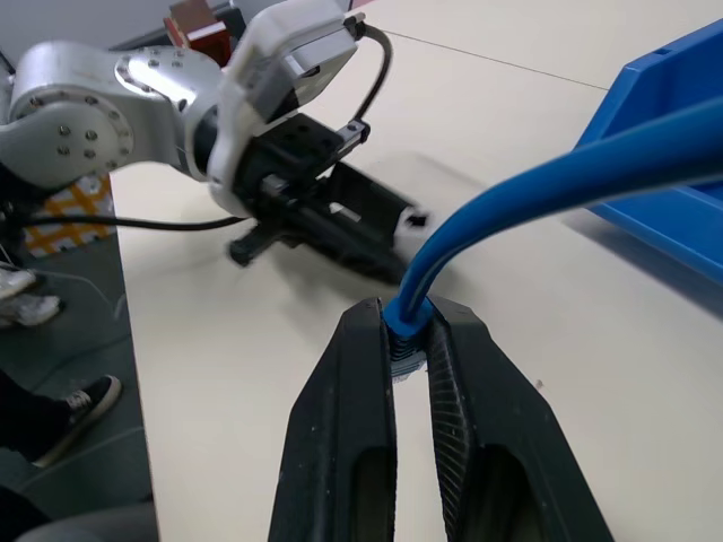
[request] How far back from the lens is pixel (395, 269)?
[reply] That's 20.1 cm.
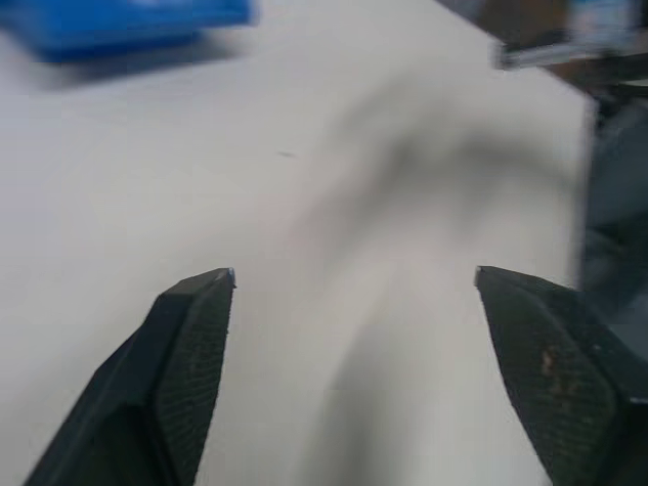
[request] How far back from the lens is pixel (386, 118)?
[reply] That's 27.4 cm.
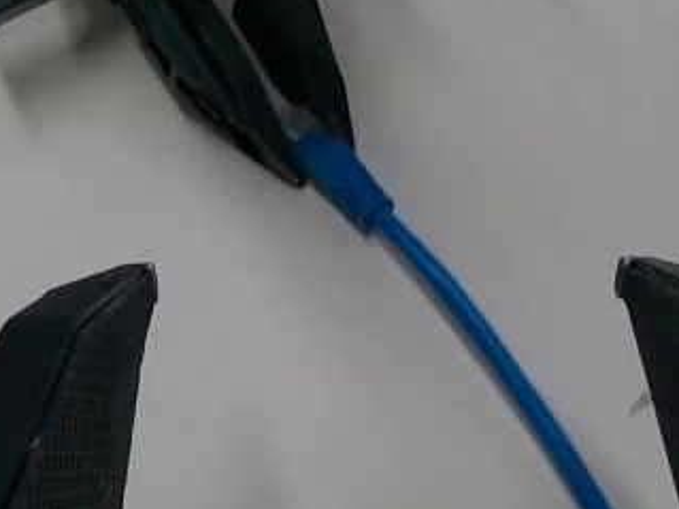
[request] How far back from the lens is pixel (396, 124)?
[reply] That's 22.4 cm.
